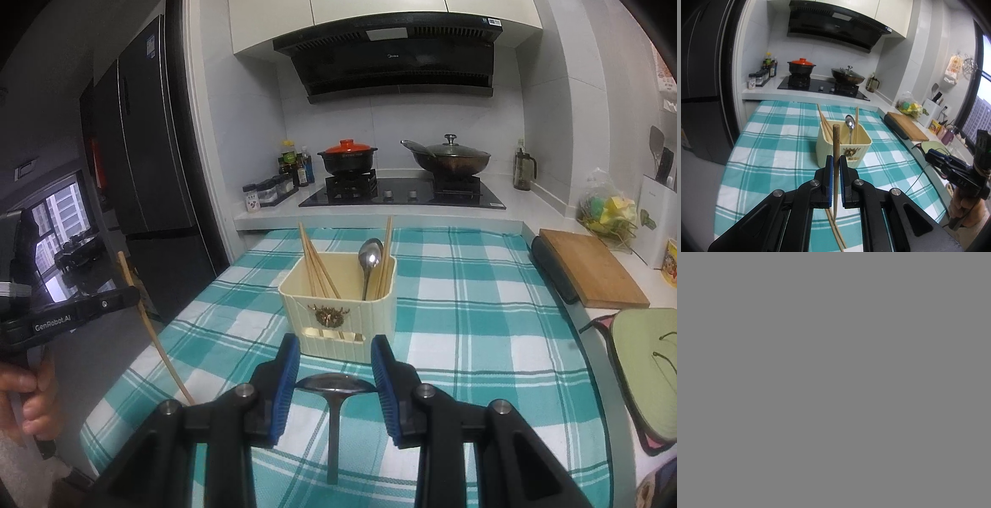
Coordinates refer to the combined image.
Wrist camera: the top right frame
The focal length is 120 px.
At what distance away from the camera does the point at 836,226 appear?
9.14 inches

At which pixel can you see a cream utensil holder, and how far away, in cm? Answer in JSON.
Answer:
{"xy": [843, 149], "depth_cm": 33.9}

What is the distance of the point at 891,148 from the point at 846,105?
0.429 meters

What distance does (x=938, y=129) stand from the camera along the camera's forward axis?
75.7 centimetres

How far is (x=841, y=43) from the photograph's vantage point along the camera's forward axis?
102.8cm

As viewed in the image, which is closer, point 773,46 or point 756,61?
point 756,61

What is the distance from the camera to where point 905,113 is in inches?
36.43

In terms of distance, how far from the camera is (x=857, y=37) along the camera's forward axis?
2.932ft

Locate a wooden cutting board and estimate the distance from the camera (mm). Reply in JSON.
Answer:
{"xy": [906, 126], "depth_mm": 679}

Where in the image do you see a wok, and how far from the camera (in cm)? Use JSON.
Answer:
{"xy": [847, 75], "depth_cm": 87.8}

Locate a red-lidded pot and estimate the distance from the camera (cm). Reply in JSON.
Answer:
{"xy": [801, 67], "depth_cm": 80.7}

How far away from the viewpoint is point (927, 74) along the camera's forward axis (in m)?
0.767

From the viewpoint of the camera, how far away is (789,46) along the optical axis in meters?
0.931

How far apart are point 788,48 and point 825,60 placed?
41.7 centimetres

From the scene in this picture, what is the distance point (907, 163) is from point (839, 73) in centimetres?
79.8

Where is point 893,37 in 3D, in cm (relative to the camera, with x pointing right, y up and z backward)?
(62.3, 97.0, -88.0)

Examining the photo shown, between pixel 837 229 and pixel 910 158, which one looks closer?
pixel 837 229

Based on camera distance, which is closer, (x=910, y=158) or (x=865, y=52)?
(x=910, y=158)

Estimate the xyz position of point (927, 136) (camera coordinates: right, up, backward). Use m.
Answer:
(0.712, -0.064, -0.716)

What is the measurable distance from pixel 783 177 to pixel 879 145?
1.511ft

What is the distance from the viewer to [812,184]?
70 millimetres
